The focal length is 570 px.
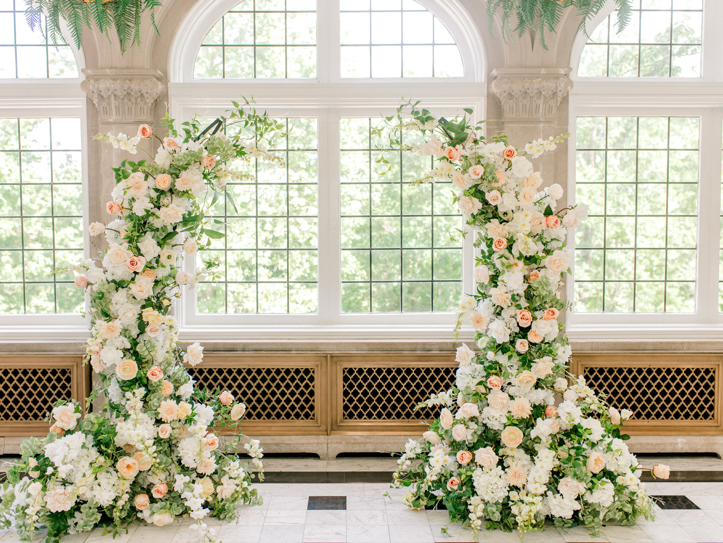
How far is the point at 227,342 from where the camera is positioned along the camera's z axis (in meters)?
4.16

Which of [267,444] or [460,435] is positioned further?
[267,444]

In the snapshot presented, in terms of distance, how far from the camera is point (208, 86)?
4257mm

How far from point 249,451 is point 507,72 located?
3149 millimetres

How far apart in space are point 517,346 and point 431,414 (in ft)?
4.32

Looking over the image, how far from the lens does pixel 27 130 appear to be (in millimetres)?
4395

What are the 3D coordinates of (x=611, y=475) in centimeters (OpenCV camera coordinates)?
(141, 115, 324)

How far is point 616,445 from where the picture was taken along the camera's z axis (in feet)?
10.7

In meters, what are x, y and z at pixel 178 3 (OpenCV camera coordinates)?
(-1.36, -1.99, 4.18)

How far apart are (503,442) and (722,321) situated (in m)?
2.56

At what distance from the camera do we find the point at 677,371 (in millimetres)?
4296

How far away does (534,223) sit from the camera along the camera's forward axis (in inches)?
123

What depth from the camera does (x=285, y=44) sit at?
4.37 metres

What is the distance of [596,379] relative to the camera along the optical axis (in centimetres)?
427

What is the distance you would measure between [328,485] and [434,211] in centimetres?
219

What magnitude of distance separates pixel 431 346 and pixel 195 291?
1.89 m

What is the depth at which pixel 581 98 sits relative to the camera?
440 cm

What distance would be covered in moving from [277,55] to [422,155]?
4.49 ft

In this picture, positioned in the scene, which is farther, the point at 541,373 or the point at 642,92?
the point at 642,92

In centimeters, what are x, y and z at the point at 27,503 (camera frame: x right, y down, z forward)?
(-180, 125, 301)

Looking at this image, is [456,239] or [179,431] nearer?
[179,431]
